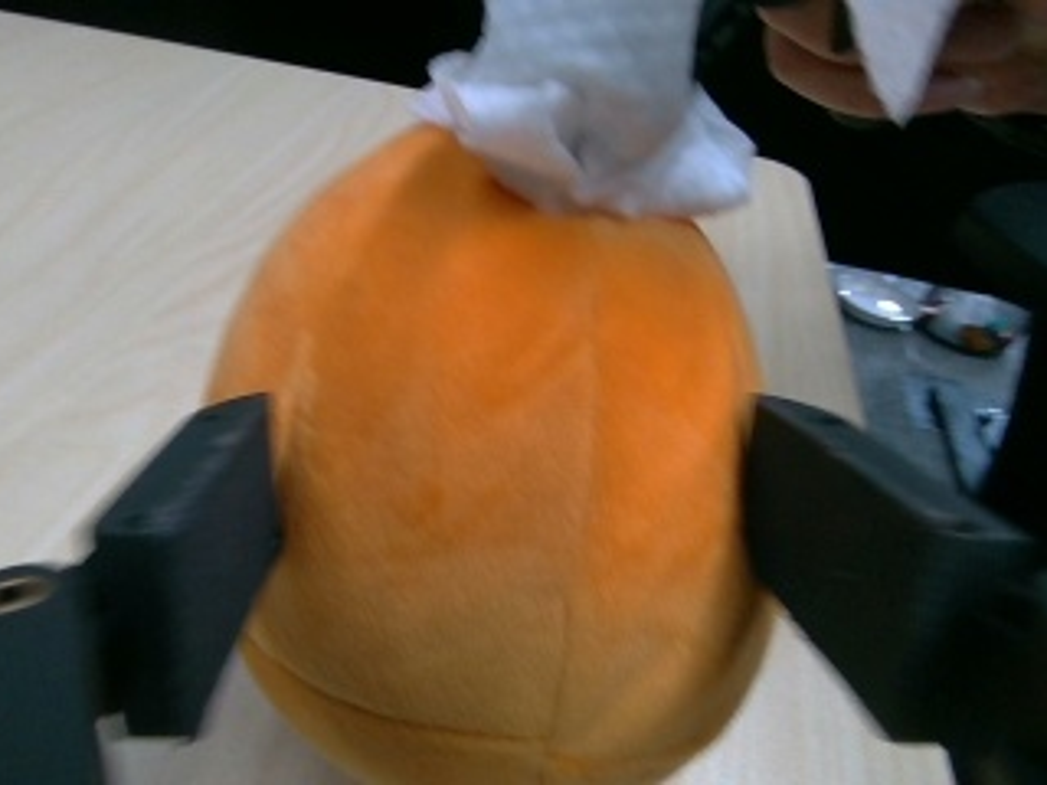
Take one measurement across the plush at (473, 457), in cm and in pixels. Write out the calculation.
True span ~ 6.0 cm
Edge pixels: (276, 466), (740, 447)
Apparent span = sqrt((740 - 276)**2 + (466 - 447)**2) = 464 px
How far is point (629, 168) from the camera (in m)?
0.092
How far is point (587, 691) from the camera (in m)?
0.080
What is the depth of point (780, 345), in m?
0.286
